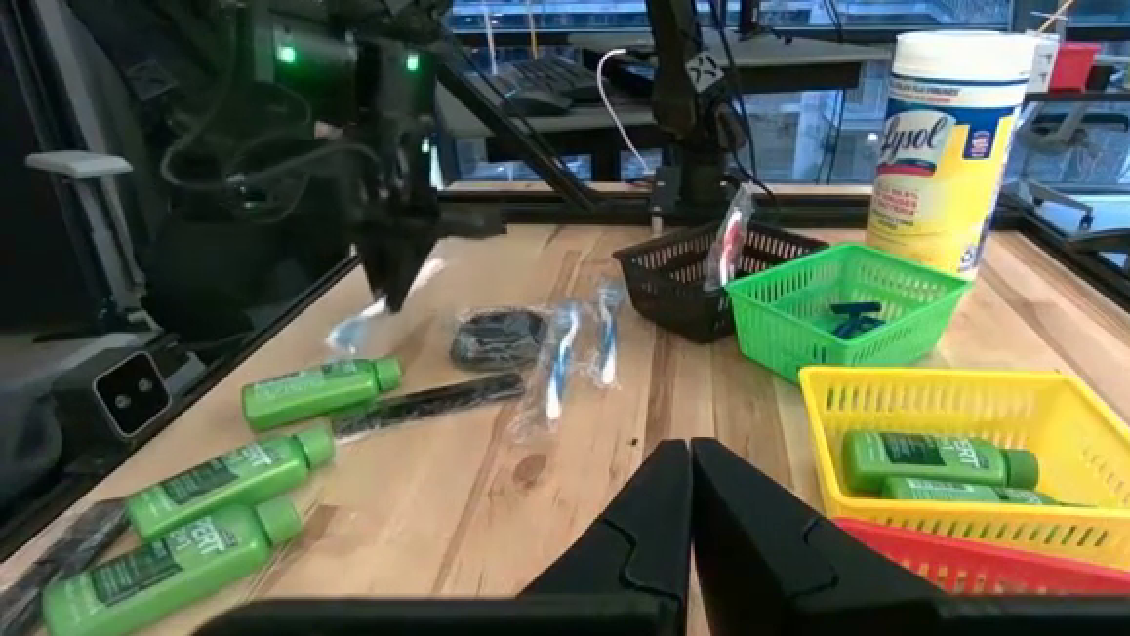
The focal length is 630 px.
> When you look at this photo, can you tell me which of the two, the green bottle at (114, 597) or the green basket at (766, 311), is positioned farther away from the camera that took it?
My answer is the green basket.
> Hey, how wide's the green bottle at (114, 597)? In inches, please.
Maybe 1.3 in.
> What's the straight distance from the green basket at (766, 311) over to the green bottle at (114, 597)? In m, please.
Around 0.381 m, point to point.
